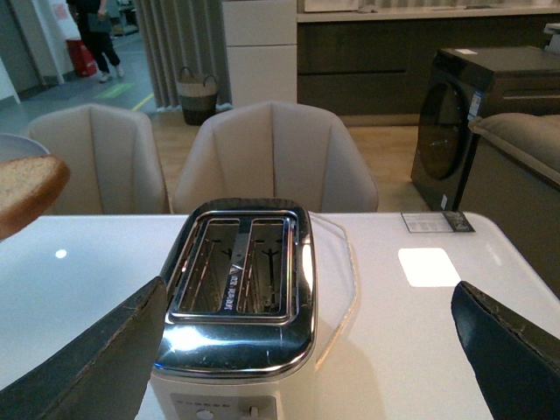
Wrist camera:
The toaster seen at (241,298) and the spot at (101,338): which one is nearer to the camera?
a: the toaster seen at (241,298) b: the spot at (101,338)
b
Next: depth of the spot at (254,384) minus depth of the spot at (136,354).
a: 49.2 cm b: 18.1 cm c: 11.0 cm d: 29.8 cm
b
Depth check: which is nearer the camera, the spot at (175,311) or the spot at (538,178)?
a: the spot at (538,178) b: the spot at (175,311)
b
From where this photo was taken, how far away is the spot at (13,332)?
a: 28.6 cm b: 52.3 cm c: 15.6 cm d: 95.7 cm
b
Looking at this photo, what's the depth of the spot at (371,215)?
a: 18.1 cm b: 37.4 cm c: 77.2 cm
c
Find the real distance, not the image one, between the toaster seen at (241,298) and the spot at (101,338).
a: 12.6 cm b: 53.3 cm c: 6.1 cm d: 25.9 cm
d
